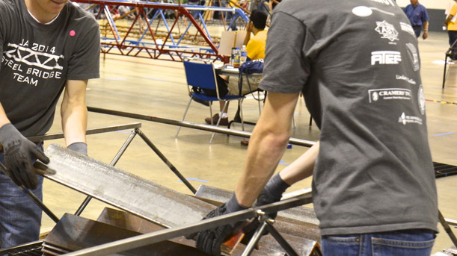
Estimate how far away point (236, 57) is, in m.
8.883
